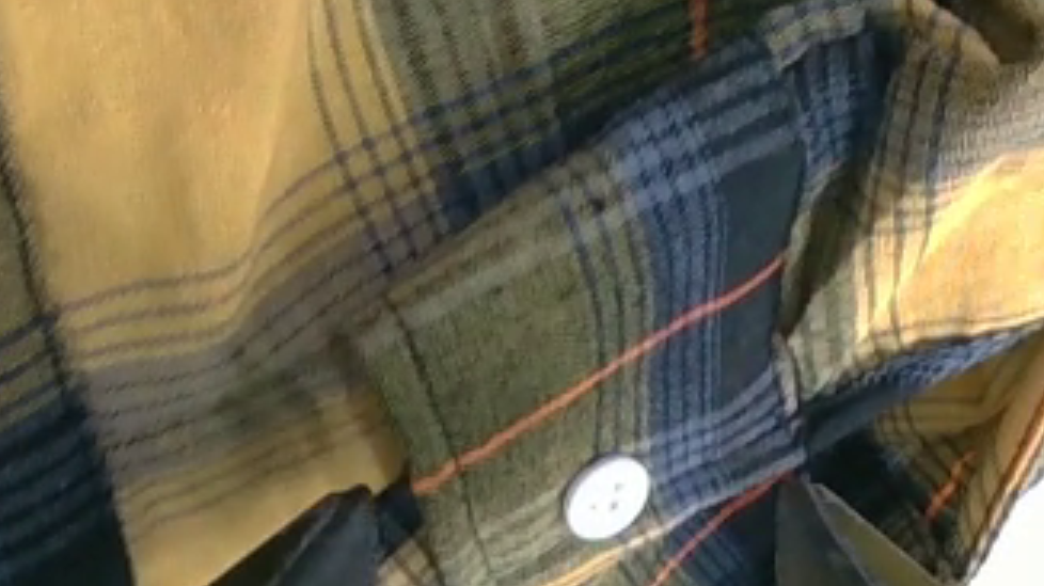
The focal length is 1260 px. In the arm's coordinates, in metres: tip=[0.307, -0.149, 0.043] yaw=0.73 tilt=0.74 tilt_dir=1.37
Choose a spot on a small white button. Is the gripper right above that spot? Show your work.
Small white button: pixel (613, 491)
Where the gripper would land: (529, 485)
Error right in the image: about 0.015 m
Error up in the image: about -0.008 m
Image right, in the arm's axes = (cos(yaw), sin(yaw)) = (cos(0.73), sin(0.73)) = (0.745, 0.667)
Image up, in the arm's axes = (-sin(yaw), cos(yaw)) = (-0.667, 0.745)
Move = error right * image right + error up * image up = 0.015 * (0.745, 0.667) + (-0.008) * (-0.667, 0.745) = (0.017, 0.004) m
Target = tip + move = (0.307, -0.149) + (0.017, 0.004) = (0.324, -0.145) m
Length of the move = sqrt(0.017^2 + 0.004^2) = 0.017 m
Lined up (within 0.02 m)? 0.017 < 0.02, so yes
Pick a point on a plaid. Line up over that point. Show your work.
Plaid: pixel (433, 49)
Where the gripper would land: (529, 485)
Error right in the image: about -0.005 m
Error up in the image: about 0.053 m
Image right, in the arm's axes = (cos(yaw), sin(yaw)) = (cos(0.73), sin(0.73)) = (0.745, 0.667)
Image up, in the arm's axes = (-sin(yaw), cos(yaw)) = (-0.667, 0.745)
Move = error right * image right + error up * image up = -0.005 * (0.745, 0.667) + 0.053 * (-0.667, 0.745) = (-0.039, 0.036) m
Target = tip + move = (0.307, -0.149) + (-0.039, 0.036) = (0.268, -0.113) m
Length of the move = sqrt((-0.039)^2 + 0.036^2) = 0.053 m
Lined up already (within 0.02 m)? 0.053 >= 0.02, so no
